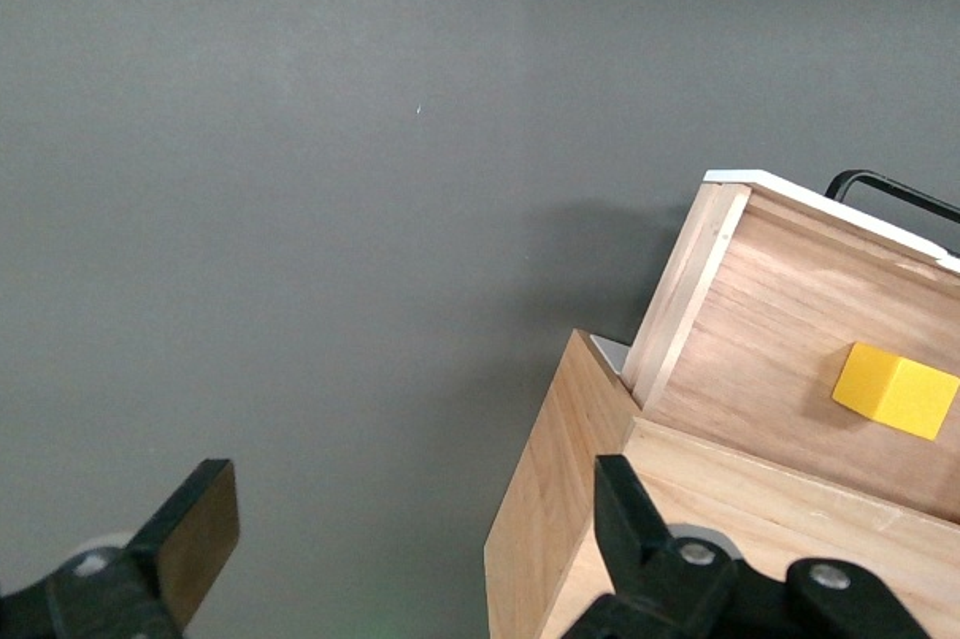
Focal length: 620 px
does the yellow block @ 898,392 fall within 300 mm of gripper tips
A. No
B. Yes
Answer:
A.
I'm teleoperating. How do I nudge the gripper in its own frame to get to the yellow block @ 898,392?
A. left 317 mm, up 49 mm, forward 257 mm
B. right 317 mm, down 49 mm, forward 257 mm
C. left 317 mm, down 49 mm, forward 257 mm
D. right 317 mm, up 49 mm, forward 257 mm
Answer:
B.
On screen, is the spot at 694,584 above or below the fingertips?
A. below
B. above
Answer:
A.
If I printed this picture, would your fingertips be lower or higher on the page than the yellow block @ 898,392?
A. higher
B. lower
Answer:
B.
